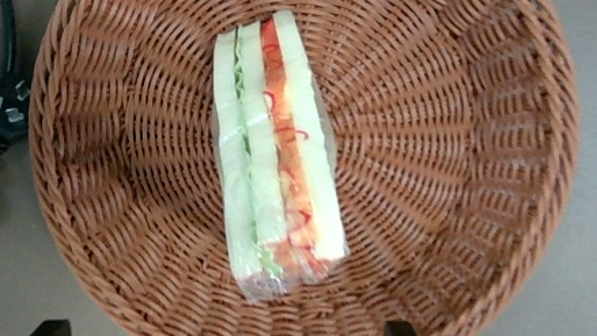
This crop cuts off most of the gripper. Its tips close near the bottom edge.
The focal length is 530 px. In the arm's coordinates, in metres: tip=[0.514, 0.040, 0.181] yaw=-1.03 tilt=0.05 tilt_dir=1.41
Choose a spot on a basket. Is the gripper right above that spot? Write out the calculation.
Basket: pixel (446, 98)
Going straight down, the gripper lands at: (246, 271)
Gap right in the image ≈ 0.111 m
Gap up in the image ≈ 0.066 m
Image right, in the arm's axes = (cos(yaw), sin(yaw)) = (cos(-1.03), sin(-1.03)) = (0.515, -0.857)
Image up, in the arm's axes = (-sin(yaw), cos(yaw)) = (0.857, 0.515)
Move = gap right · image right + gap up · image up = 0.111 · (0.515, -0.857) + 0.066 · (0.857, 0.515) = (0.114, -0.061) m
New position = tip + move = (0.514, 0.040) + (0.114, -0.061) = (0.628, -0.021) m
Length of the move = √(0.114² + (-0.061)²) = 0.129 m
Lined up (within 0.02 m)? 0.129 ≥ 0.02, so no
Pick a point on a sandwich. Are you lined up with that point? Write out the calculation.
Sandwich: pixel (276, 154)
Going straight down, the gripper lands at: (246, 271)
Gap right in the image ≈ 0.012 m
Gap up in the image ≈ 0.044 m
Image right, in the arm's axes = (cos(yaw), sin(yaw)) = (cos(-1.03), sin(-1.03)) = (0.515, -0.857)
Image up, in the arm's axes = (-sin(yaw), cos(yaw)) = (0.857, 0.515)
Move = gap right · image right + gap up · image up = 0.012 · (0.515, -0.857) + 0.044 · (0.857, 0.515) = (0.044, 0.012) m
New position = tip + move = (0.514, 0.040) + (0.044, 0.012) = (0.558, 0.052) m
Length of the move = √(0.044² + 0.012²) = 0.046 m
Lined up (within 0.02 m)? 0.046 ≥ 0.02, so no
